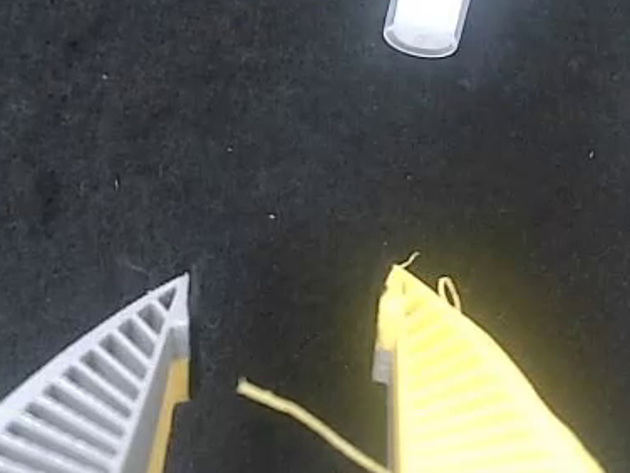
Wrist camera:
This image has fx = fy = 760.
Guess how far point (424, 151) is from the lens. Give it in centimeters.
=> Approx. 18.1 centimeters
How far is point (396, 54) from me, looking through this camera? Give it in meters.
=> Approx. 0.184 meters
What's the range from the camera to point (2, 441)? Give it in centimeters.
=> Approx. 9.1 centimeters
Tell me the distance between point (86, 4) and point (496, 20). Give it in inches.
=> Approx. 3.9 inches
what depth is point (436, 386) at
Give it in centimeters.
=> Approx. 10.7 centimeters
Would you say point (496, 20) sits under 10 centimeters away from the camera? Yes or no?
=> No
